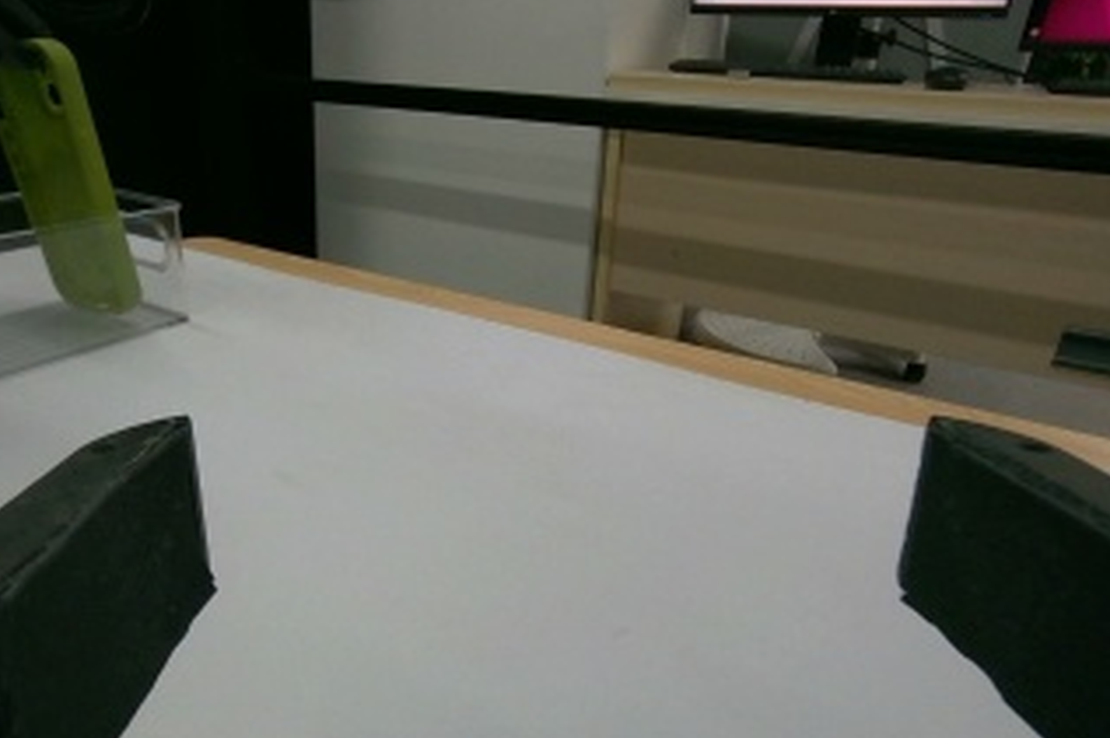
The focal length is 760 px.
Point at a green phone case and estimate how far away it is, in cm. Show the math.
Position in the image: (36, 96)
Opposite edges: (26, 70), (106, 309)
Size in pixels = √((106 − 26)² + (309 − 70)²) = 252 px
True size ≈ 13.3 cm
Distance = focal length × true size / size in pixels = 760 × 13.3 / 252 = 40.1 cm
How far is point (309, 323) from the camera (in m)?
0.487
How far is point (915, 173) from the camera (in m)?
1.213
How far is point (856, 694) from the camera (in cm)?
21.8
